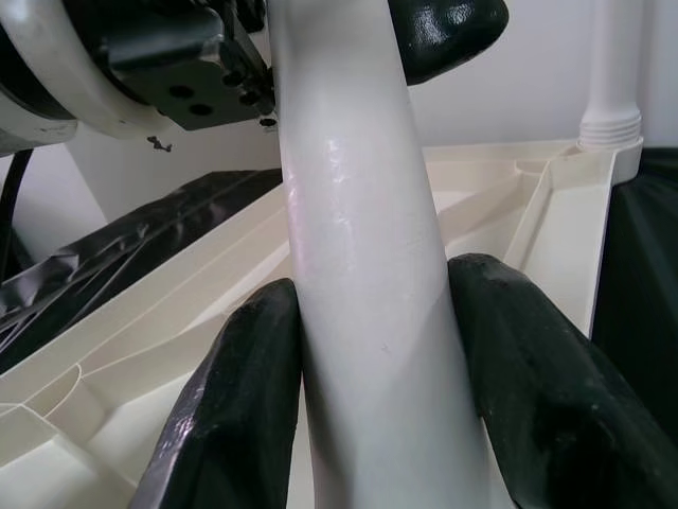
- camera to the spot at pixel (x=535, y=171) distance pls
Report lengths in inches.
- Roughly 17.4 in.
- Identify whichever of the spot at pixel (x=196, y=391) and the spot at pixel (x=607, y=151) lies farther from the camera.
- The spot at pixel (x=607, y=151) lies farther out.
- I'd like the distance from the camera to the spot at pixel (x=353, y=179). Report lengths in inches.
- Its depth is about 3.5 in.
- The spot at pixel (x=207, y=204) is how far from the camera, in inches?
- It's 26.9 in away.
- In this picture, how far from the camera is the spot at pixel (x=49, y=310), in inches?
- Maybe 16.5 in.
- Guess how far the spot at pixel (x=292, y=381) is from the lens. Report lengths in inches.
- It's 3.1 in away.
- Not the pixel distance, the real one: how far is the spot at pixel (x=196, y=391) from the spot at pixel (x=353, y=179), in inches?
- roughly 1.9 in
